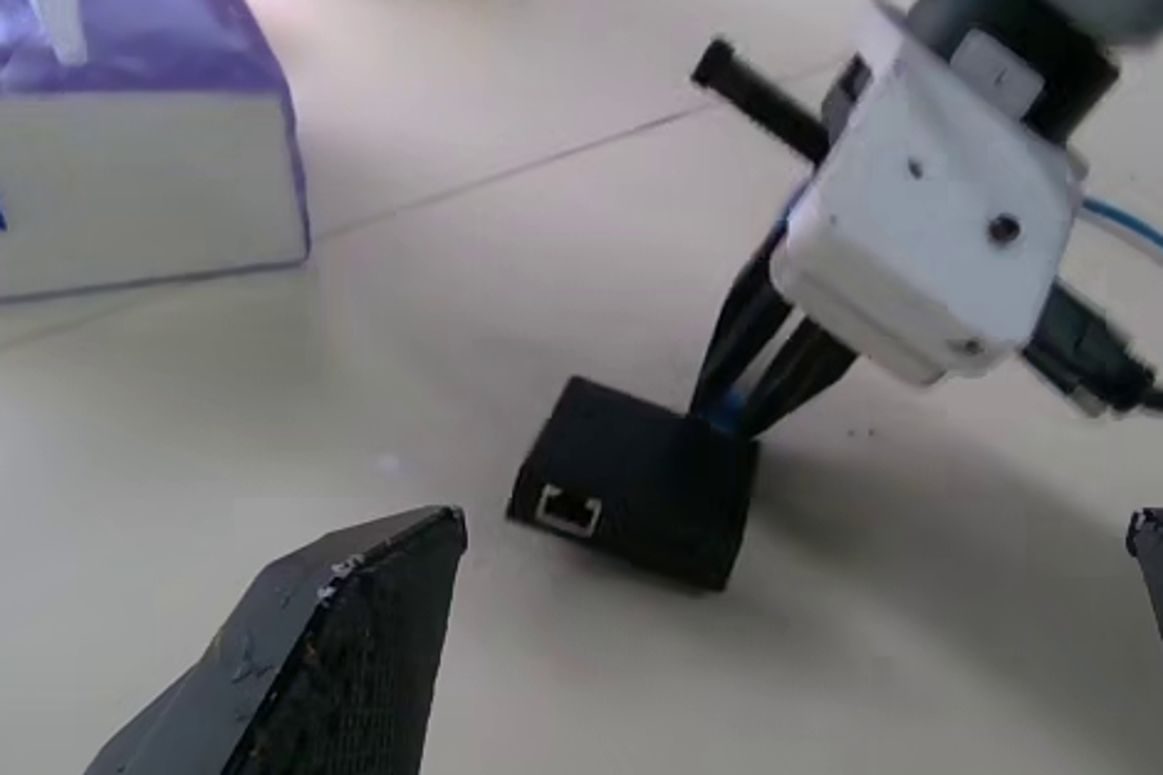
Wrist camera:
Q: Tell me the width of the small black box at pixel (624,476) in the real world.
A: Approximately 2.1 inches.
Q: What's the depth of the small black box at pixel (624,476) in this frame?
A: 9.2 inches, roughly.
